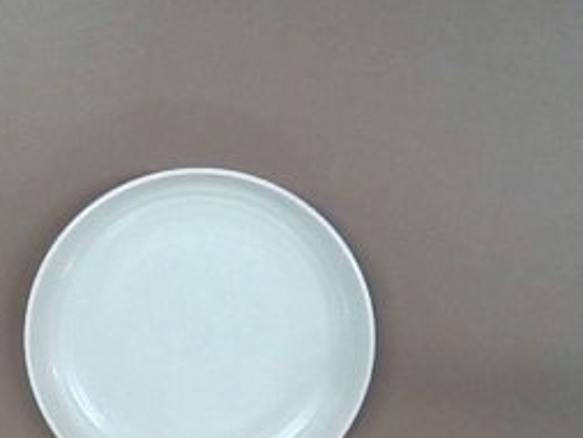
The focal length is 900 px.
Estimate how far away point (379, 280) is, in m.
0.520
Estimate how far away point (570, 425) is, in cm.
53.2
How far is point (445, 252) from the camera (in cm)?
51.5
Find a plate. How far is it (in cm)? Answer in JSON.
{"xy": [201, 307], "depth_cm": 52.3}
